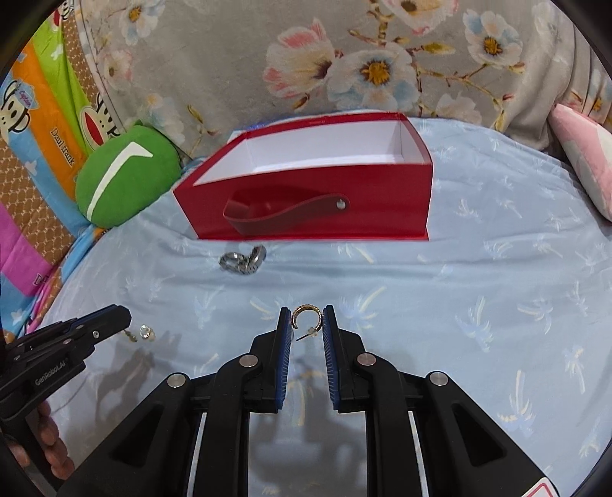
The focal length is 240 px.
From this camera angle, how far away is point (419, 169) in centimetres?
19.4

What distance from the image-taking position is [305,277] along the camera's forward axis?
0.785ft

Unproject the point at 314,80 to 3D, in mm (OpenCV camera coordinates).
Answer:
(16, -406, 433)

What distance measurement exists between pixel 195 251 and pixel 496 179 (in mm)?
517

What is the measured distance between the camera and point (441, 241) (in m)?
0.238

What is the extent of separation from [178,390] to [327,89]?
593 mm

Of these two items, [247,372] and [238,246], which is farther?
[238,246]

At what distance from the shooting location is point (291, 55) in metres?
0.382

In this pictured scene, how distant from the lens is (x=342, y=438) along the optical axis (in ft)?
0.411

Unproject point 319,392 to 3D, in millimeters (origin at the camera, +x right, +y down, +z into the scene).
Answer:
(9, 99, 155)

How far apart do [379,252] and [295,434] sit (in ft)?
0.629

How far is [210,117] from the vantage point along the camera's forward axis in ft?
1.698

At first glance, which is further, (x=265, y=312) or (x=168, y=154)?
(x=168, y=154)

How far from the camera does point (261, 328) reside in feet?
0.674

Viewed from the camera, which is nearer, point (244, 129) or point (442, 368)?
point (442, 368)

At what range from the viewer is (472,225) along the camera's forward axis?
0.801 feet

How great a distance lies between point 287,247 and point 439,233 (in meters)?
0.183
